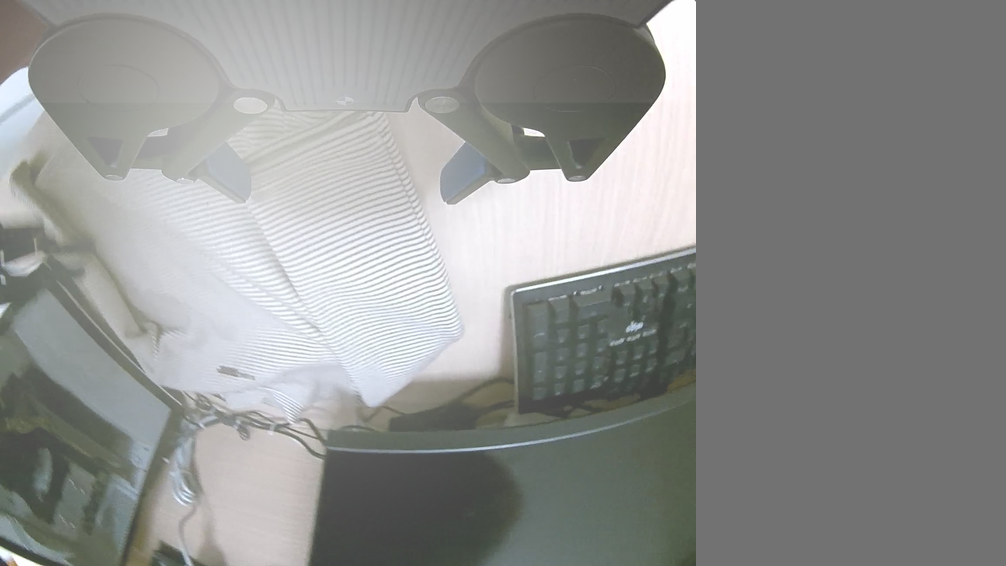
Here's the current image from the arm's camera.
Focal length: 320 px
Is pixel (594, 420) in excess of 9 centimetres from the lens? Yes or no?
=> Yes
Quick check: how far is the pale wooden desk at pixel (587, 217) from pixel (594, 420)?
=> 15.6 centimetres
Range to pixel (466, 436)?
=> 21.6 centimetres
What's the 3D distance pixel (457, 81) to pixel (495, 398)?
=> 36.3 centimetres
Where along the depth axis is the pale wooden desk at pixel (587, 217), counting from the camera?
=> 17.9 centimetres
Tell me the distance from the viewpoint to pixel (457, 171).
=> 11.5 centimetres
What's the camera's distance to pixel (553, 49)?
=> 3.8 centimetres
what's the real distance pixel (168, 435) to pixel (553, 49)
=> 63.1 centimetres
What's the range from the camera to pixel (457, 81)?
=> 5.3 centimetres
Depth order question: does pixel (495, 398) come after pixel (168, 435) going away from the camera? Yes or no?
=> No
